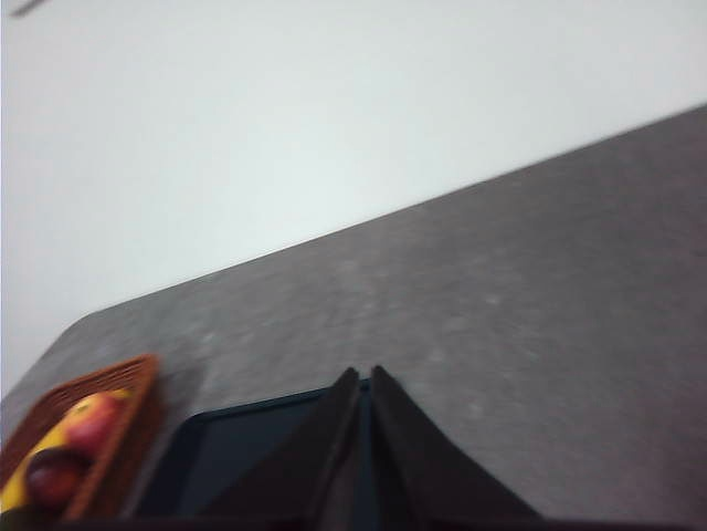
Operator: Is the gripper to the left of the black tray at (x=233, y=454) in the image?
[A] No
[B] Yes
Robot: A
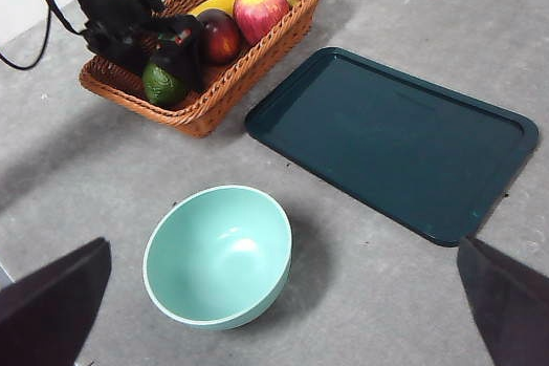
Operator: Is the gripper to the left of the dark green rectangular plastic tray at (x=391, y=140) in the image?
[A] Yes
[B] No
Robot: A
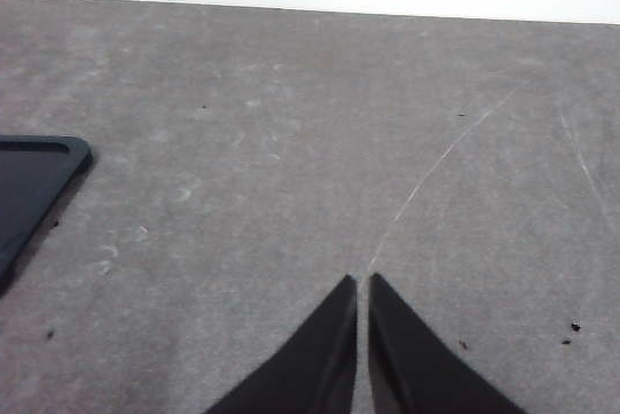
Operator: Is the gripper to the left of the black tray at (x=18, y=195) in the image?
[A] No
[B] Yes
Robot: A
